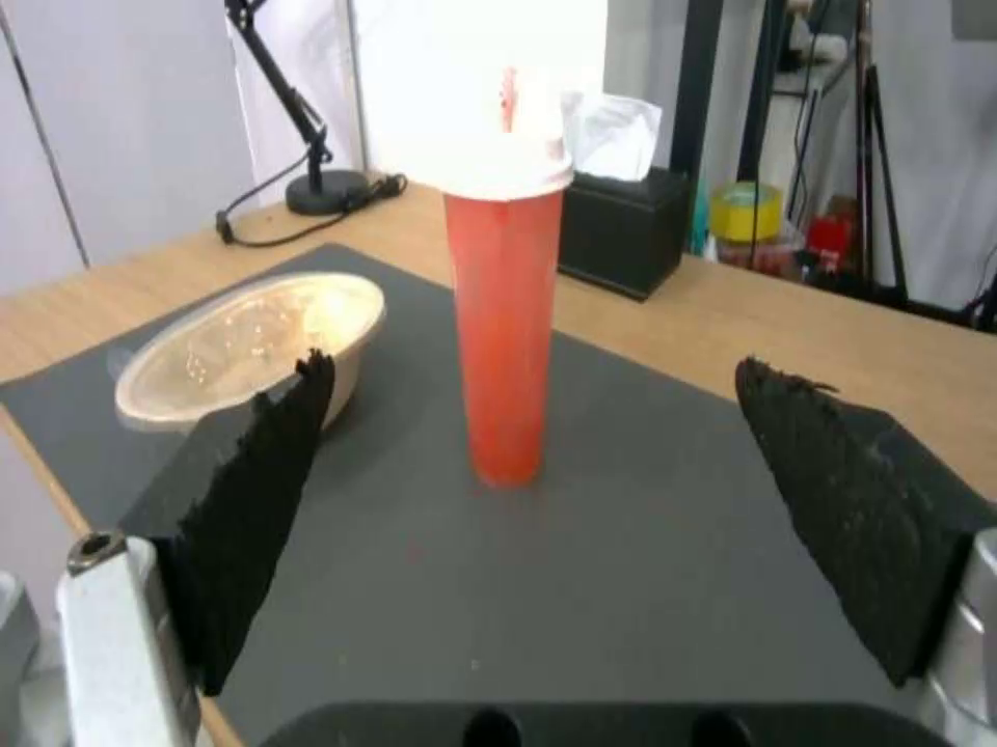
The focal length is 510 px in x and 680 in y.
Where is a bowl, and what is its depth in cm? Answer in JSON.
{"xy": [250, 337], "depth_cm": 45.1}
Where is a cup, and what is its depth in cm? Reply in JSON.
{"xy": [506, 312], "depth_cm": 32.2}
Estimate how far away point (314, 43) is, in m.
1.00
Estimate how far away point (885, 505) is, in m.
0.08
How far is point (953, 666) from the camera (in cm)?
7.1
